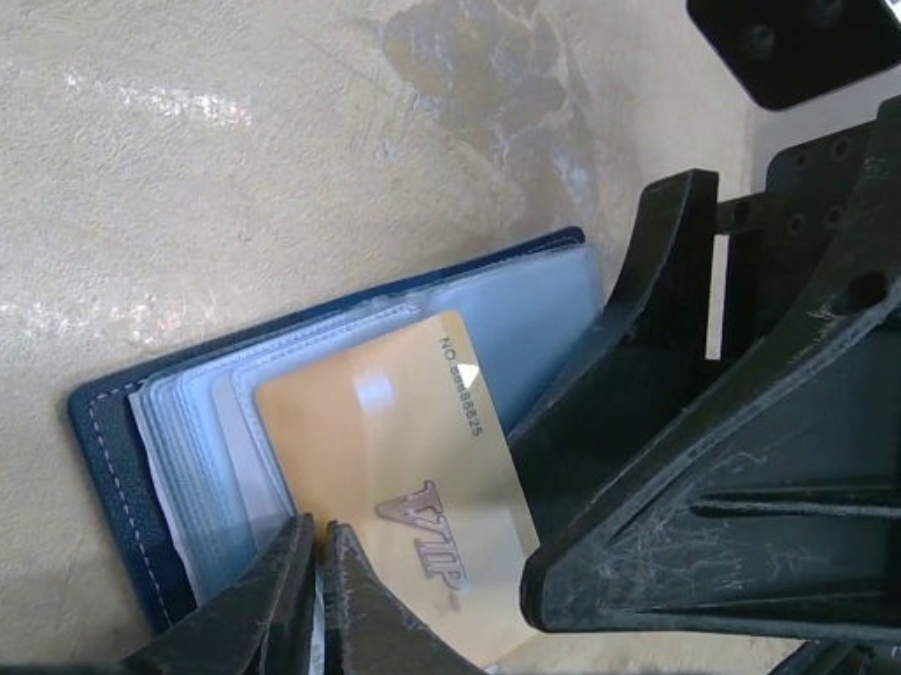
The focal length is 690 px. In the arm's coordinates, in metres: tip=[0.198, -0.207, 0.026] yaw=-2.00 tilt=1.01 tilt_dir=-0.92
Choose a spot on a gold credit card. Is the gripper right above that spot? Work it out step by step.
Gold credit card: pixel (384, 430)
Going straight down, the gripper lands at: (317, 535)
Error right in the picture ≈ 0.017 m
Error up in the picture ≈ 0.022 m
Picture right, in the arm's axes = (cos(yaw), sin(yaw)) = (cos(-2.00), sin(-2.00)) = (-0.416, -0.909)
Picture up, in the arm's axes = (-sin(yaw), cos(yaw)) = (0.909, -0.416)
Move = error right × picture right + error up × picture up = 0.017 × (-0.416, -0.909) + 0.022 × (0.909, -0.416) = (0.013, -0.025) m
Target = tip + move = (0.198, -0.207) + (0.013, -0.025) = (0.211, -0.232) m
Length of the move = √(0.013² + (-0.025)²) = 0.028 m
Lined up (within 0.02 m)? 0.028 ≥ 0.02, so no
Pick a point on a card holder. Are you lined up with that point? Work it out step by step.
Card holder: pixel (100, 412)
Going straight down, the gripper lands at: (317, 535)
Error right in the picture ≈ -0.043 m
Error up in the picture ≈ 0.026 m
Picture right, in the arm's axes = (cos(yaw), sin(yaw)) = (cos(-2.00), sin(-2.00)) = (-0.416, -0.909)
Picture up, in the arm's axes = (-sin(yaw), cos(yaw)) = (0.909, -0.416)
Move = error right × picture right + error up × picture up = -0.043 × (-0.416, -0.909) + 0.026 × (0.909, -0.416) = (0.042, 0.028) m
Target = tip + move = (0.198, -0.207) + (0.042, 0.028) = (0.240, -0.179) m
Length of the move = √(0.042² + 0.028²) = 0.050 m
Lined up (within 0.02 m)? 0.050 ≥ 0.02, so no
